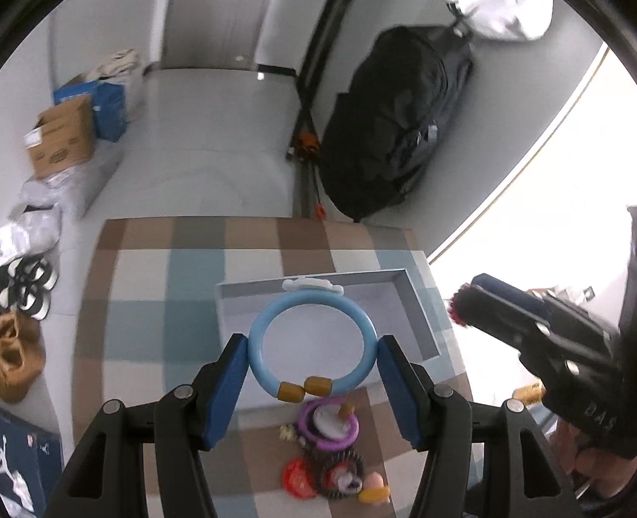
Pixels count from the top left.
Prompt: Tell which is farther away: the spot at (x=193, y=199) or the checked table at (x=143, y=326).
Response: spot at (x=193, y=199)

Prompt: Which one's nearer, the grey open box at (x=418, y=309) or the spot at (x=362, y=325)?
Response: spot at (x=362, y=325)

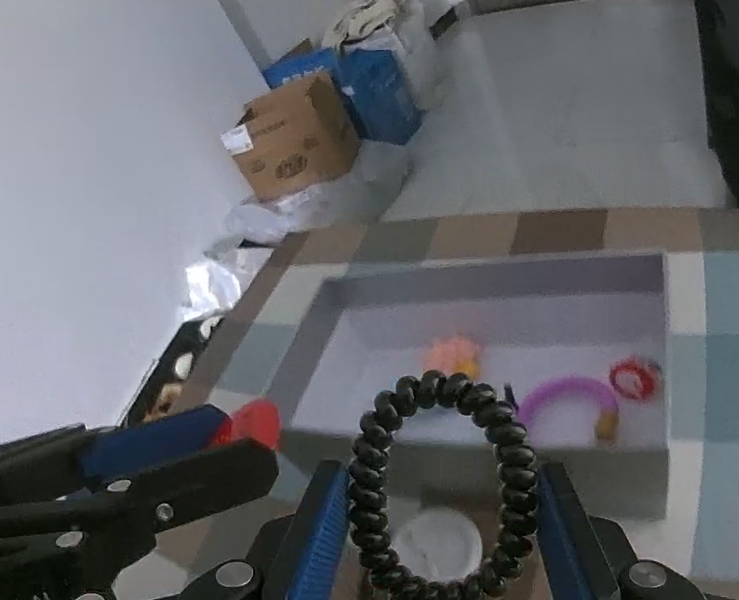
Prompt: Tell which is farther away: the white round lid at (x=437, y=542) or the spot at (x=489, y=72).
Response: spot at (x=489, y=72)

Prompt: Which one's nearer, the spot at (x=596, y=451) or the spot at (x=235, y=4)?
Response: spot at (x=596, y=451)

